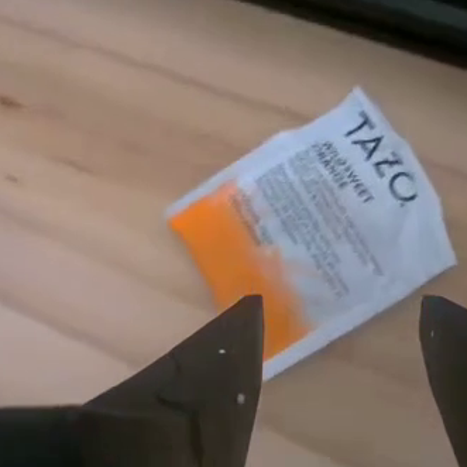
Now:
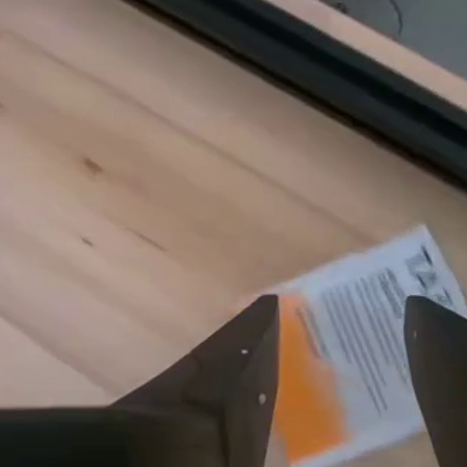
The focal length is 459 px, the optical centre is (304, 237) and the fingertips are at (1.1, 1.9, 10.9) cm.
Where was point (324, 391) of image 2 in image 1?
[270, 281]
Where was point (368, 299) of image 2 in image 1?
[306, 174]
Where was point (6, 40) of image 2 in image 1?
out of view
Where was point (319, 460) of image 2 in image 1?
[282, 360]
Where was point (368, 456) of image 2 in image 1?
[335, 345]
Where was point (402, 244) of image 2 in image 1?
[339, 113]
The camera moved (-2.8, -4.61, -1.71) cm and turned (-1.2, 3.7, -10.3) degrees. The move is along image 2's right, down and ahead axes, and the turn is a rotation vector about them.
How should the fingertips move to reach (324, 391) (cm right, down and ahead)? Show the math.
Same point in image 1: (270, 281)
Lens distortion: small
With the camera's turn undone = (270, 281) rotated by (1.2, -3.7, 10.3) degrees = (234, 262)
Disparity in y = 262 - 391 = -129 px
Pixels from centre = 262 - 237 = 25 px
Depth = (focal length × move down - pixels from centre × move ahead) / disparity = (459 × (-4.61) - 25 × (-1.71)) / (-129) = (-2115.99 - (-42.75)) / (-129) = -2073.24 / (-129) = 16.1 cm
Right of the camera = (x - centre x) × depth / focal length = (324 - 304) × 16.1 / 459 = 0.7 cm
Down from the camera = (y - centre y) × depth / focal length = (391 - 237) × 16.1 / 459 = 5.4 cm
From the fingertips = (right, down, depth) - fingertips = (0.7, 5.4, 16.1) - (1.1, 1.9, 10.9) = (-0.4, 3.5, 5.2) cm
Is that point where the fingertips would close? no
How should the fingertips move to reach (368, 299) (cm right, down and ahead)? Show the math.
Same point in image 1: (306, 174)
Lens distortion: small
With the camera's turn undone = (306, 174) rotated by (1.2, -3.7, 10.3) degrees = (289, 163)
Disparity in y = 163 - 299 = -136 px
Pixels from centre = 163 - 237 = -74 px
Depth = (focal length × move down - pixels from centre × move ahead) / disparity = (459 × (-4.61) - (-74) × (-1.71)) / (-136) = (-2115.99 - 126.54) / (-136) = -2242.53 / (-136) = 16.5 cm
Right of the camera = (x - centre x) × depth / focal length = (368 - 304) × 16.5 / 459 = 2.3 cm
Down from the camera = (y - centre y) × depth / focal length = (299 - 237) × 16.5 / 459 = 2.2 cm
From the fingertips = (right, down, depth) - fingertips = (2.3, 2.2, 16.5) - (1.1, 1.9, 10.9) = (1.2, 0.3, 5.6) cm
Is that point where the fingertips would close? no
